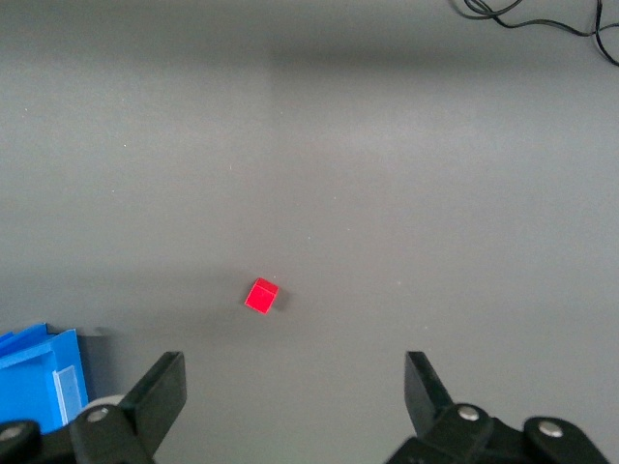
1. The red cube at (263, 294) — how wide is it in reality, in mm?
The true width of the red cube at (263, 294) is 37 millimetres.
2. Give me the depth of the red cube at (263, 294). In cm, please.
Looking through the camera, the red cube at (263, 294) is about 55.1 centimetres away.
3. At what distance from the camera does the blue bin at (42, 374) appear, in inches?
The camera sees the blue bin at (42, 374) at a depth of 23.2 inches.
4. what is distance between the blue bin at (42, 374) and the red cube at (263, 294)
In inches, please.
The real-world distance between the blue bin at (42, 374) and the red cube at (263, 294) is approximately 15.2 inches.
